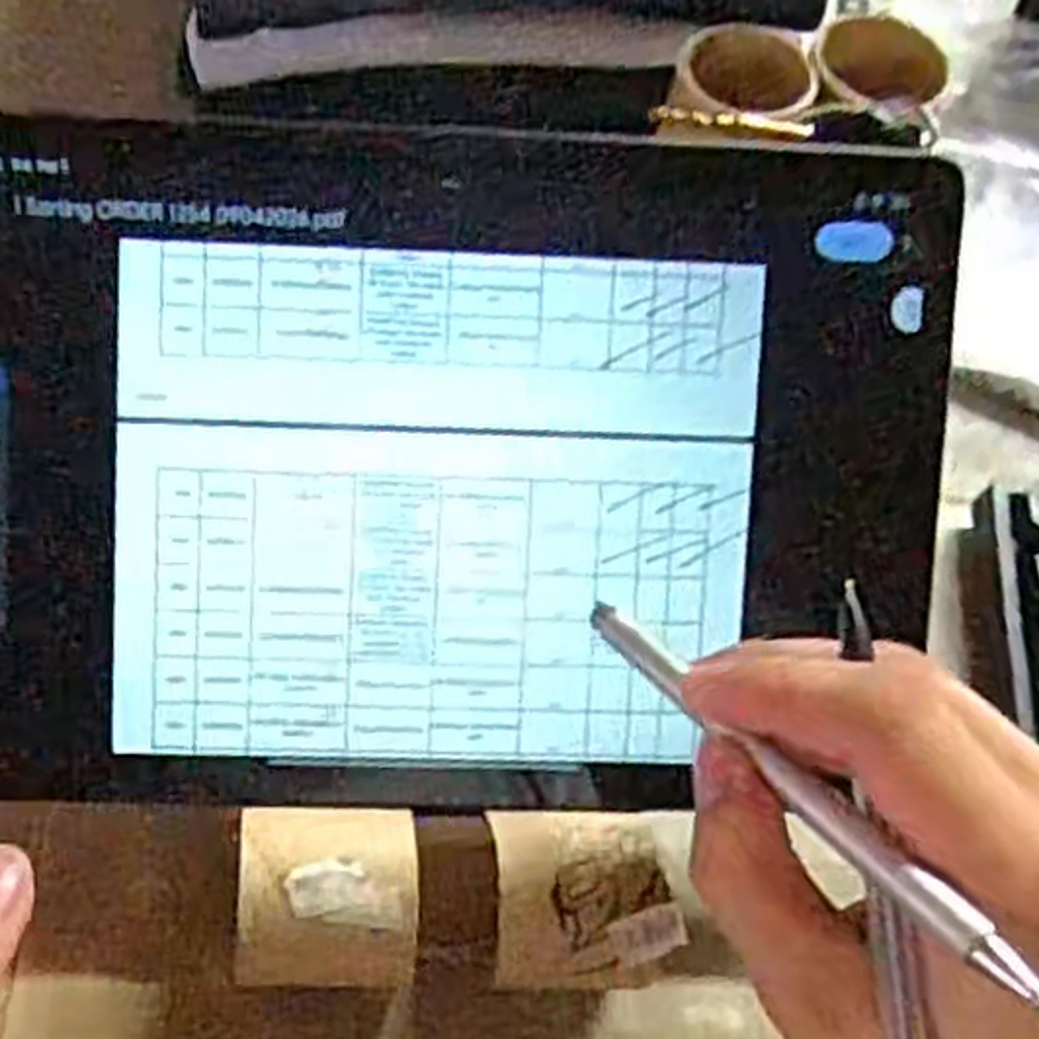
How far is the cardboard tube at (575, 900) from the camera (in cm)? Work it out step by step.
Endpoints: (497, 908), (684, 909)
Physical size: about 4.7 cm
Size in pixels = sqrt((684 - 497)^2 + (909 - 908)^2) = 187 px
Focal length: about 1230 px
Distance from the camera = focal length * physical size / size in pixels = 1230 * 4.7 / 187 = 30.9 cm
